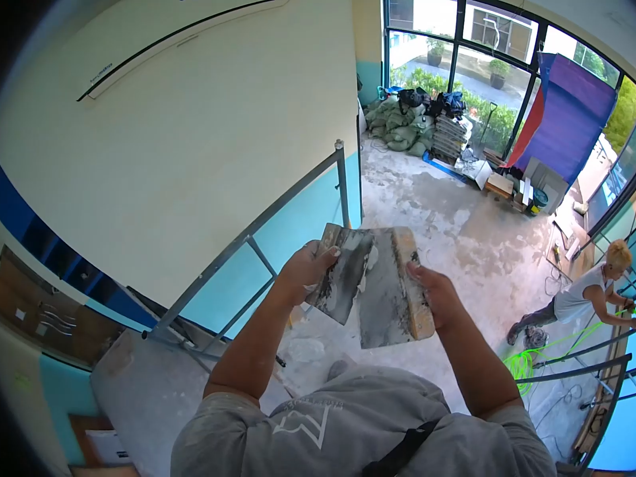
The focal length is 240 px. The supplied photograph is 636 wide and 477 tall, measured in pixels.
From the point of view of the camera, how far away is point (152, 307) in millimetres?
1119

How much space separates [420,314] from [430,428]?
0.175m

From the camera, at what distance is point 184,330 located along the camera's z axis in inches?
81.42

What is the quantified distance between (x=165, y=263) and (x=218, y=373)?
2568 mm

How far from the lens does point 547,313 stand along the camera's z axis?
120.7 cm

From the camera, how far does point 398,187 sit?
280.3cm

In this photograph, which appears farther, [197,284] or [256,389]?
[197,284]

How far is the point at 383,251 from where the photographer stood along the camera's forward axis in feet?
1.287

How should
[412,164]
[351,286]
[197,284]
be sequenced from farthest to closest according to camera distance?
[412,164] → [197,284] → [351,286]

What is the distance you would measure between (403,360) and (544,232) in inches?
91.59

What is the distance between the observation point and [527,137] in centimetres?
208.2

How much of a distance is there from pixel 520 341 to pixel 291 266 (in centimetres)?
248.2

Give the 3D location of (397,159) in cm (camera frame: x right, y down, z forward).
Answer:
(104.7, -105.9, 301.1)

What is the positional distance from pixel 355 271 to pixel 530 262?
280.2 centimetres

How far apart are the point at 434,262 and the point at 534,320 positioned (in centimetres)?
117.6

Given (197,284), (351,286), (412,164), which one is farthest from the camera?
(412,164)

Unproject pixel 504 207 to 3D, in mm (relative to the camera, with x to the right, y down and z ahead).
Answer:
(2209, -384, 2272)

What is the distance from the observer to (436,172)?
282.9 centimetres

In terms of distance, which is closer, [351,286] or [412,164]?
[351,286]

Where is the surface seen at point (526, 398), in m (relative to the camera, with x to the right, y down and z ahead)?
(1.960, 1.576, 1.299)

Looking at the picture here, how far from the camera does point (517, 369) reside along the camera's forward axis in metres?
1.441

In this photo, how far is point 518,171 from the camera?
2.399 metres
